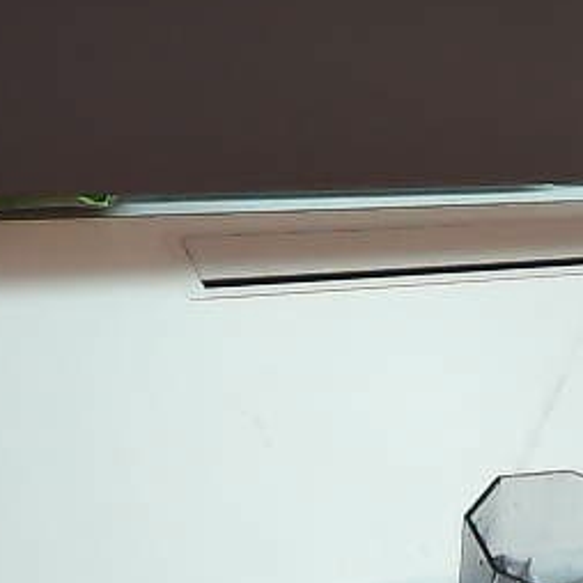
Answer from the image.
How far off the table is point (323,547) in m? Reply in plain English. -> It's 0.000 metres up.
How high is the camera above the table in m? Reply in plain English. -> The camera is at 0.343 metres.
